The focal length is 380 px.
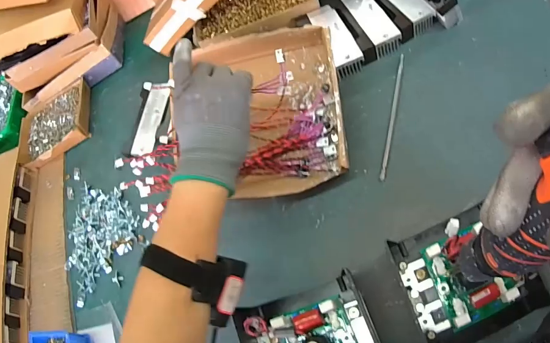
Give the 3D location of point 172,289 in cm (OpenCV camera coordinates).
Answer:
(-8.0, 9.3, 27.8)

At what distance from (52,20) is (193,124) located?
1.435 feet

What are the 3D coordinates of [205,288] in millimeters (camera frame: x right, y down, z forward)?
(-60, 101, 308)

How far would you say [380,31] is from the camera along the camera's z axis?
493mm

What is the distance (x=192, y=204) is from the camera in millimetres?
317

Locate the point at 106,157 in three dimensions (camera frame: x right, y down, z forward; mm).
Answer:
(-301, -17, 624)

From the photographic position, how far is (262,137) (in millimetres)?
489

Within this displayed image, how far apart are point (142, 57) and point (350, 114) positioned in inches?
17.51

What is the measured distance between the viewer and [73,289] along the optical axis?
1.742 ft

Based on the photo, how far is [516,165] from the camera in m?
0.139

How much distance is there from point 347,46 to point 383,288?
0.323 meters

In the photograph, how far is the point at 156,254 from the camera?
0.306m

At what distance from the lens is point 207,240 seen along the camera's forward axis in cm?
31.6

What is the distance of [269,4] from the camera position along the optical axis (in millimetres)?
577

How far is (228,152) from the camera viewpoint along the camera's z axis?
344 mm
